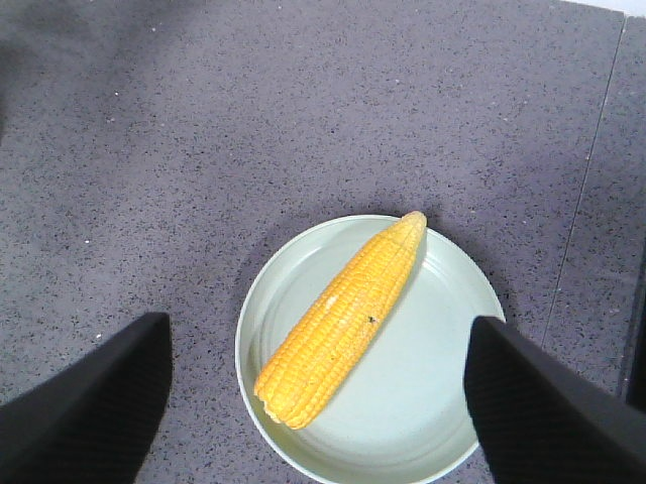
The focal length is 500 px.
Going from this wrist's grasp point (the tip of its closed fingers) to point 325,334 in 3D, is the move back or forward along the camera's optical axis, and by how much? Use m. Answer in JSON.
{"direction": "forward", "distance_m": 0.220}

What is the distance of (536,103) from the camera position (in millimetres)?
455

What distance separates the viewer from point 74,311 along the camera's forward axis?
0.420 metres

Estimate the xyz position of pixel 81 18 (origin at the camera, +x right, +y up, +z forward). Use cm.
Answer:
(-26.9, 23.1, 56.1)

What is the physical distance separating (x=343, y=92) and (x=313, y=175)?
0.094 m

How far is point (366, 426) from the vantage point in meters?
0.356

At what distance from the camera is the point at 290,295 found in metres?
0.398

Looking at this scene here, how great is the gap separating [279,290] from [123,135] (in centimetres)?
23.0

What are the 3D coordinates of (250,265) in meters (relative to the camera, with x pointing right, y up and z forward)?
(-0.061, -0.033, 0.420)

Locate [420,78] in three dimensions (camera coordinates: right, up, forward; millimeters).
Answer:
(92, 141, 479)

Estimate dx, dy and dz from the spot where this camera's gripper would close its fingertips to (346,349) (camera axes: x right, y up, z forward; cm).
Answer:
(1.6, -5.4, 22.2)

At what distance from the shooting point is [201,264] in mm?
425

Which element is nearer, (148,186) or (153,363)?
(153,363)

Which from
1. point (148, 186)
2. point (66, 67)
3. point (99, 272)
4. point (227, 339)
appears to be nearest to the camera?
point (227, 339)

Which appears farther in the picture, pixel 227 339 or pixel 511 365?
pixel 227 339

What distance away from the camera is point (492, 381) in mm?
103

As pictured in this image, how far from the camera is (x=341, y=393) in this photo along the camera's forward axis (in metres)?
0.368

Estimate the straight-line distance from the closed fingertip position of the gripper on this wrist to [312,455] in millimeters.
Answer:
255

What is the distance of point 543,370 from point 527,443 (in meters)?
0.013

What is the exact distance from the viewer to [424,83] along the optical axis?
476 mm

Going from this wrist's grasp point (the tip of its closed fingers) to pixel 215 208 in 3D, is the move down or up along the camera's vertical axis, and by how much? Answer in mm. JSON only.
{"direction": "up", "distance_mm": 46}

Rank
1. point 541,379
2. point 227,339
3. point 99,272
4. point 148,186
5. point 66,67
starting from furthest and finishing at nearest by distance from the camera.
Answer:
point 66,67 > point 148,186 > point 99,272 > point 227,339 > point 541,379

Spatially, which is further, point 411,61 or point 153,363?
point 411,61

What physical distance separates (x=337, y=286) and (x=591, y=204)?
0.225 meters

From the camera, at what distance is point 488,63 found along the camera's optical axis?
0.477 metres

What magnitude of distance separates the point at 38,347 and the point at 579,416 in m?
0.436

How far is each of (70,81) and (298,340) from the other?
382mm
